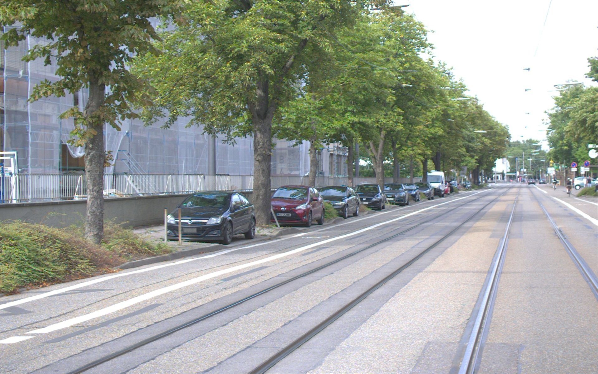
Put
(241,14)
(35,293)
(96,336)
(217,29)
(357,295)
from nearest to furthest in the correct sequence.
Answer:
(96,336) < (357,295) < (35,293) < (217,29) < (241,14)

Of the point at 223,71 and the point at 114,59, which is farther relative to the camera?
the point at 223,71

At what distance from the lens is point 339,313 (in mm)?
12310

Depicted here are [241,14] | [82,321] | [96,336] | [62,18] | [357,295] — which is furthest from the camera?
[241,14]

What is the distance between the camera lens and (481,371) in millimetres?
8528

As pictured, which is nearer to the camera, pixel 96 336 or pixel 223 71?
pixel 96 336

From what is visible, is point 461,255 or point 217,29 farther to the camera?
point 217,29

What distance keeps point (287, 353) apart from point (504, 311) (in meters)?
3.79

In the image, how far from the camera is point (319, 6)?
31.1 meters

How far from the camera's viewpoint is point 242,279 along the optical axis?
658 inches

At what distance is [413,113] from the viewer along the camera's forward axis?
66.1 metres

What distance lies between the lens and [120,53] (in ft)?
69.6

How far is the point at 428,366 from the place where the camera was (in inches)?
344

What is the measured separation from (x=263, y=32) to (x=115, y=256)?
1073cm

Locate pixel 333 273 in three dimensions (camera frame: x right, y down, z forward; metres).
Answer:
(0.60, 1.49, 17.62)

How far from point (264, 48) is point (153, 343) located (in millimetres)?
20825

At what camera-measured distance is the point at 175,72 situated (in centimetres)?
3303

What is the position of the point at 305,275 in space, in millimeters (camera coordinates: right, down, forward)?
(130, 1486, 17354)

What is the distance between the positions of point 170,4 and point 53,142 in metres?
26.3

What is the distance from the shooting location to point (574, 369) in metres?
8.53

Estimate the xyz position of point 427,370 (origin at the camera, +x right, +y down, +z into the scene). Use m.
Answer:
(1.05, 1.48, 8.53)

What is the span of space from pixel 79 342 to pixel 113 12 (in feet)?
33.3

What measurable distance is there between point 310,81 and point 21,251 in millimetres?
24069
